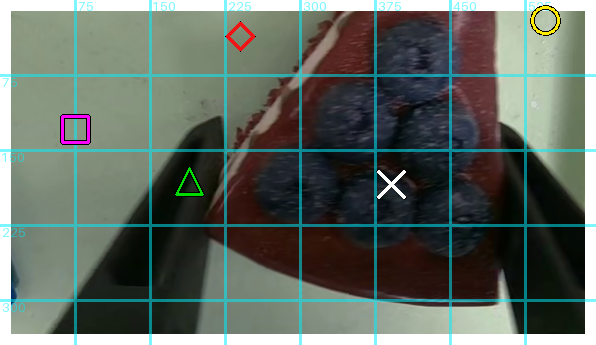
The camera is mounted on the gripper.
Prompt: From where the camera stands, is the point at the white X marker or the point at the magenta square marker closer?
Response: point at the white X marker

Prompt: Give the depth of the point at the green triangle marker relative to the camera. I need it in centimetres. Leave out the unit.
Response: 10.8

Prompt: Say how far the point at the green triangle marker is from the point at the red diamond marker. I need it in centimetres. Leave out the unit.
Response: 4.9

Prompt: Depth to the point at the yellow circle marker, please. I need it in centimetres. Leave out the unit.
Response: 13.6

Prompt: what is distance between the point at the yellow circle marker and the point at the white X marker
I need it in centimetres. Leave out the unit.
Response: 8.0

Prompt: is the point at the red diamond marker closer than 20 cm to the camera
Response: yes

